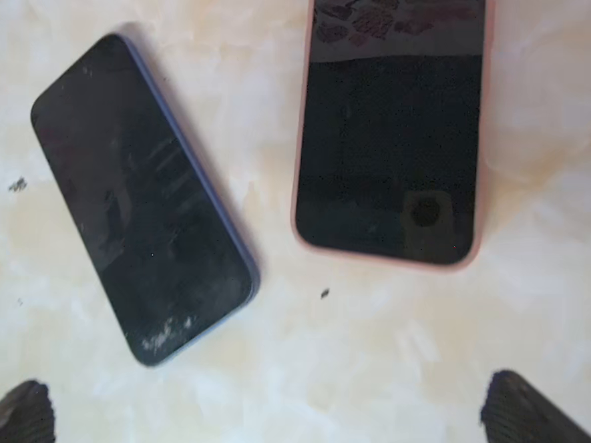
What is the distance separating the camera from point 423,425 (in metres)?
0.190

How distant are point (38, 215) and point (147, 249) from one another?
0.253ft

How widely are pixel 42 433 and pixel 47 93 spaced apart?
0.186m

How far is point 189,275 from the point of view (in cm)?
20.6

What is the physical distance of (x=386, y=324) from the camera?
193 millimetres

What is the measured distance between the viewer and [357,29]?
0.610 ft

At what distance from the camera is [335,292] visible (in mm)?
199

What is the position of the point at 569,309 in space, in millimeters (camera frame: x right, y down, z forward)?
(98, 28, 176)

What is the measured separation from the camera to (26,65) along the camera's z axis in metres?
0.243

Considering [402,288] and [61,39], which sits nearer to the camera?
[402,288]

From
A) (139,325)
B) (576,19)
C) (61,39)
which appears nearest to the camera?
(576,19)

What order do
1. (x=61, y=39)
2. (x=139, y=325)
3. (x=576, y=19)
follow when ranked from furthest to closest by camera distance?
1. (x=61, y=39)
2. (x=139, y=325)
3. (x=576, y=19)

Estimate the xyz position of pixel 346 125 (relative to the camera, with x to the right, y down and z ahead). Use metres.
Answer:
(0.021, -0.039, 0.188)

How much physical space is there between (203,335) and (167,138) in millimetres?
87

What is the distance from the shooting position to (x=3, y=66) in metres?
0.247

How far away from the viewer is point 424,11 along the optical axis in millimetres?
179

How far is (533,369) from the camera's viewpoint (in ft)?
0.589

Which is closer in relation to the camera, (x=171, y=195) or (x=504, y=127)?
(x=504, y=127)

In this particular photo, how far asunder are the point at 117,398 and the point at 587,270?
207 mm

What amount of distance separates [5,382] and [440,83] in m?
0.257

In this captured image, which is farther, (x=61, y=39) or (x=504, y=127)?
(x=61, y=39)

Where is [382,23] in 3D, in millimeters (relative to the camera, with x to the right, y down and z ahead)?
(37, -79, 183)

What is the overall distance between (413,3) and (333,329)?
0.132 meters
